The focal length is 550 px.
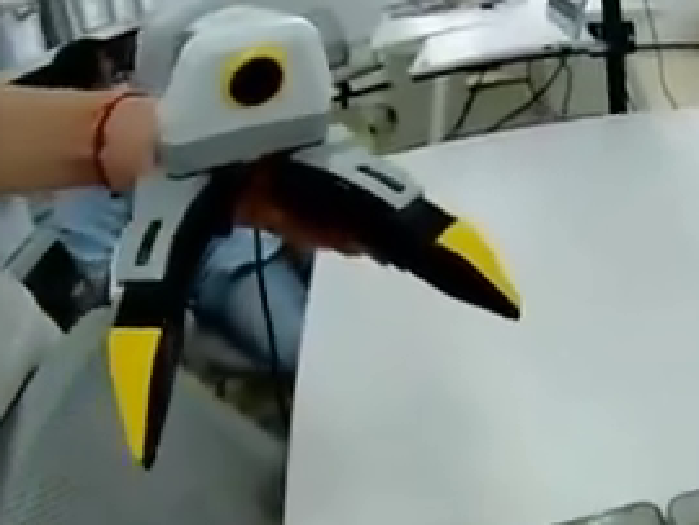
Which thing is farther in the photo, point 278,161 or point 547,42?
point 547,42

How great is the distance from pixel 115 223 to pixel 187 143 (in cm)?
104.0

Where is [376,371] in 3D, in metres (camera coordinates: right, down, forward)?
(0.019, 0.077, 0.387)

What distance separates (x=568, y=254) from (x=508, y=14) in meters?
1.993

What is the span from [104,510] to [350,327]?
24.8 cm

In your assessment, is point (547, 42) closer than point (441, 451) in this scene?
No

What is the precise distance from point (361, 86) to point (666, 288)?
4.190 m

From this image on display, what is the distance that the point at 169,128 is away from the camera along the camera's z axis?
0.684 feet

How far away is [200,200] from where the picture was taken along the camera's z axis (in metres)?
0.227

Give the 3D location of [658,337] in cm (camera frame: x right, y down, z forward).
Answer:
(20.4, 4.4, 32.0)

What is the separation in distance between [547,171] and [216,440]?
0.452 m

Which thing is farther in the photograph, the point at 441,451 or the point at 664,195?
the point at 664,195

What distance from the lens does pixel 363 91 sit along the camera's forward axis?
168.97 inches

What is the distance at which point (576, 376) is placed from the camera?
317 millimetres

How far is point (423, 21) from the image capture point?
2.448 m

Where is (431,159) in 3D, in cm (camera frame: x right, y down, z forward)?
(10.0, -13.7, 71.5)

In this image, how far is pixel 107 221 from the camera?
1.148m

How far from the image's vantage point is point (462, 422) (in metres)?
0.317

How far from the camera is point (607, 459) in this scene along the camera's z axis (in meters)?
0.257

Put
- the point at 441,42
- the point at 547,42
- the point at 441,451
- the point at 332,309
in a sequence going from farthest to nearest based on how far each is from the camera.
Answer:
the point at 441,42, the point at 547,42, the point at 332,309, the point at 441,451

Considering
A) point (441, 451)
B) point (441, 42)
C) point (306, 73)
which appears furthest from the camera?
point (441, 42)

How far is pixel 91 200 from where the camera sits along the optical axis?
1.186 meters

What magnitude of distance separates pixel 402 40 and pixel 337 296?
5.852ft
